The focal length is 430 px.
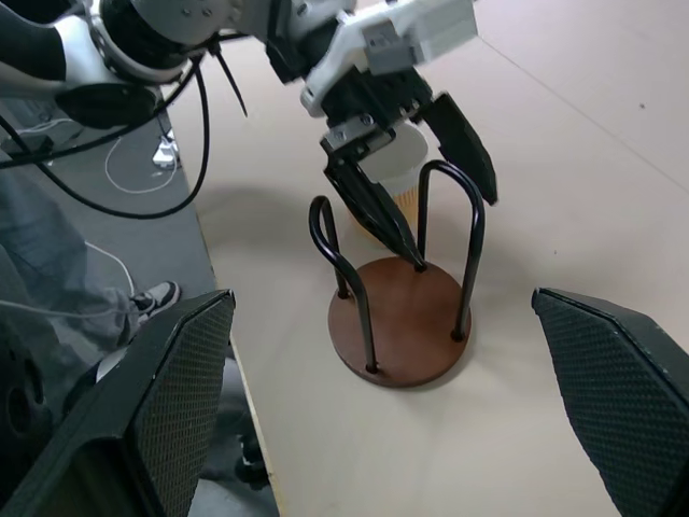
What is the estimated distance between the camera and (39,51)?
276 millimetres

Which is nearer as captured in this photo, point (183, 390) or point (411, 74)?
point (183, 390)

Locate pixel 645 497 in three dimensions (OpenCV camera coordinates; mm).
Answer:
(49, 38, 67)

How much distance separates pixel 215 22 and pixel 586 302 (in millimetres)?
254

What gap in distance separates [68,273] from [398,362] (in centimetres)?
88.7

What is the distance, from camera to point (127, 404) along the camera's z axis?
6.0 centimetres

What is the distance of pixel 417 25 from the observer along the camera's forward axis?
0.590 feet

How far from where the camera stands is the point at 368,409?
27.8 cm

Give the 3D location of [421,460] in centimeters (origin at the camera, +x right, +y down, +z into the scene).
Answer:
(5.0, 12.2, 25.5)

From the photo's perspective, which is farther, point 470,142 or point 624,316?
point 470,142

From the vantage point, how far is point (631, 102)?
0.42 meters

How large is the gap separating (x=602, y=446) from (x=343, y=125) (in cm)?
19.6

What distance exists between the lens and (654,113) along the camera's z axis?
1.343ft

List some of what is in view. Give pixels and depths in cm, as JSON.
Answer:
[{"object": "holder", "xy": [402, 335], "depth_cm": 29.8}]

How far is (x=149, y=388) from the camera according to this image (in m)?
0.06

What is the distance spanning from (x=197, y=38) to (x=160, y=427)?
0.26 m

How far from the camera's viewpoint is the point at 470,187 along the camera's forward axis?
0.776ft

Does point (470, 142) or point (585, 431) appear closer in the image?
point (585, 431)
